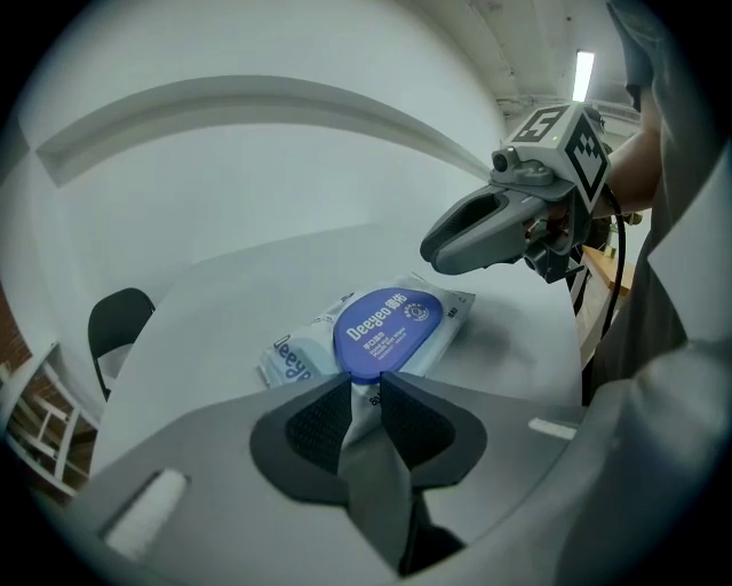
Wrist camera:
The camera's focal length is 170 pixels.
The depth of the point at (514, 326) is 6.7 in.
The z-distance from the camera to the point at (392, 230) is 29.7 in.
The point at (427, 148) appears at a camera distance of 46.0 in.
